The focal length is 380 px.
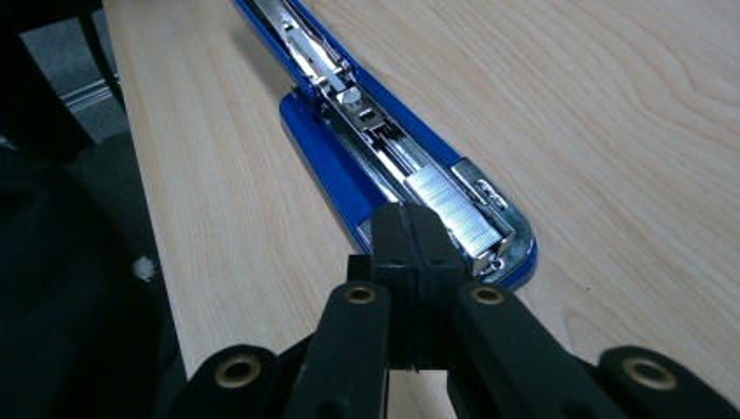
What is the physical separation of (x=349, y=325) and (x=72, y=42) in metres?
1.783

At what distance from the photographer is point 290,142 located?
0.614 ft

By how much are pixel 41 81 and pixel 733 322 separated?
0.530 m

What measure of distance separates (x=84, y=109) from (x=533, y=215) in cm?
143.6

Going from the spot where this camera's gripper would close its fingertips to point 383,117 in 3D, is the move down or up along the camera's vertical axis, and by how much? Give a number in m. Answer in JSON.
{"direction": "up", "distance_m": 0.042}

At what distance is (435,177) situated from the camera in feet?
0.428

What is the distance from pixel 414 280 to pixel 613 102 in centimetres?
16.0

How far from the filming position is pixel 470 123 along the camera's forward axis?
0.179 m

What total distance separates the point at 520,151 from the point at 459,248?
2.97 inches

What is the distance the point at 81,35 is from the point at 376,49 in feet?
5.412

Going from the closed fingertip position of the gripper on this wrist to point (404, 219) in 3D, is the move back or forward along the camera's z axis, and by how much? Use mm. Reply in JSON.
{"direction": "back", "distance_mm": 22}

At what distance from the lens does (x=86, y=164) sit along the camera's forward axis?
31.1cm

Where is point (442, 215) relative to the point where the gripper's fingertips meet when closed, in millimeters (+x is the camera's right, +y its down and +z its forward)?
(15, -4, 11)

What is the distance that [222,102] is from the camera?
0.676 feet

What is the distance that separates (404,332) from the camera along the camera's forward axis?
0.075 meters

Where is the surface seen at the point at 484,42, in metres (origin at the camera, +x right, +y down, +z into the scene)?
(0.062, -0.090, 0.204)

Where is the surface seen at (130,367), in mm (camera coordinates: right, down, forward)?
(-129, 86, 204)

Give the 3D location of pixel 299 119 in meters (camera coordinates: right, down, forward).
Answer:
(-0.033, -0.042, 0.179)

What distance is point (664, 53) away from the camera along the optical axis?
18.6 centimetres

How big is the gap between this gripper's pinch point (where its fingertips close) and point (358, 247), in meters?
0.038

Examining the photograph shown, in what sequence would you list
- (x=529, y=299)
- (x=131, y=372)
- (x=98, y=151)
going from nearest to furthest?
(x=529, y=299)
(x=131, y=372)
(x=98, y=151)

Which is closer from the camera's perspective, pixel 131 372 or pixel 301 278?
pixel 301 278

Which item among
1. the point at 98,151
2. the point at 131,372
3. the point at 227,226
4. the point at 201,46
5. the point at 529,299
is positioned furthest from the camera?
the point at 98,151

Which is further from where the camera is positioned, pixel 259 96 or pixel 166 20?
pixel 166 20

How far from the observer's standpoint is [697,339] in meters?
0.126

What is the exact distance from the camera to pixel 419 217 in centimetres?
9.1

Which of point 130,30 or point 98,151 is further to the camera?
point 98,151
